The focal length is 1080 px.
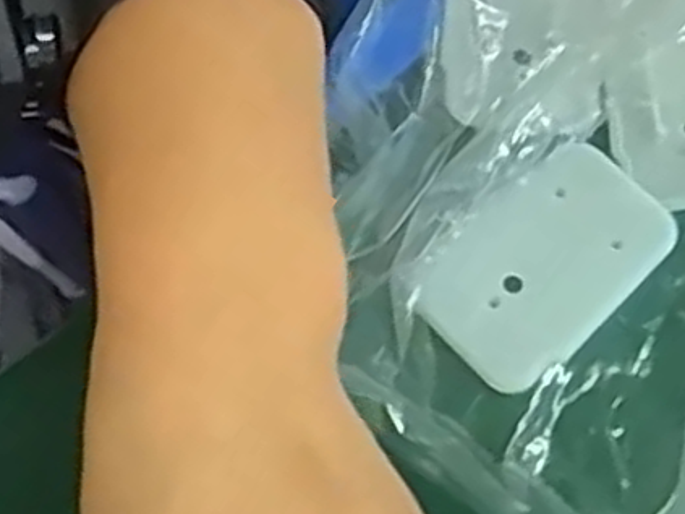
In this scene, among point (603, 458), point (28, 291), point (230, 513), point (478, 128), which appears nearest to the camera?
point (230, 513)

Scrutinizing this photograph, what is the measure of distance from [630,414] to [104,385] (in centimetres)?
13.0

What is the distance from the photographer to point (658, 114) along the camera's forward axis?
0.289 metres

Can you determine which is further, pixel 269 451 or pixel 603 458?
pixel 603 458

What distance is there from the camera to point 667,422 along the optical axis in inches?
10.33

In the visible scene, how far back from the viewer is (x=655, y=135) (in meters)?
0.288

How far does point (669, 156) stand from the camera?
28.7cm

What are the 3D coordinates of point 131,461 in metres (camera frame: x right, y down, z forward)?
(-0.038, 0.037, 0.200)

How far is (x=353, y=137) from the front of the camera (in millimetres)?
276

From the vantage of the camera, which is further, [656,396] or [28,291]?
[28,291]

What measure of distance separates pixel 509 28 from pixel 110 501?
0.167m

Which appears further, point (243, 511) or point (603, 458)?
point (603, 458)

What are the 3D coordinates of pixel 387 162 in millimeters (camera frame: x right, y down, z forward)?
(12, -24, 276)

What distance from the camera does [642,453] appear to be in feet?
0.853

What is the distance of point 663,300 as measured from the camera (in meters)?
0.279

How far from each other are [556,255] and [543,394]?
0.037 meters

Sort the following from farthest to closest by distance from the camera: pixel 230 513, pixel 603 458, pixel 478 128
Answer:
pixel 478 128 > pixel 603 458 > pixel 230 513

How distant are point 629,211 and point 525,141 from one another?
0.063 meters

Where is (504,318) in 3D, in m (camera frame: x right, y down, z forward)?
(0.042, 0.016, 0.276)

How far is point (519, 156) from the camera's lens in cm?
23.5

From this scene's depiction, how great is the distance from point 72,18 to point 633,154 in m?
0.150

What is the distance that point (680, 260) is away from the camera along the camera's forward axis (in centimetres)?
28.3

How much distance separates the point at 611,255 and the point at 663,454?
5.3 cm
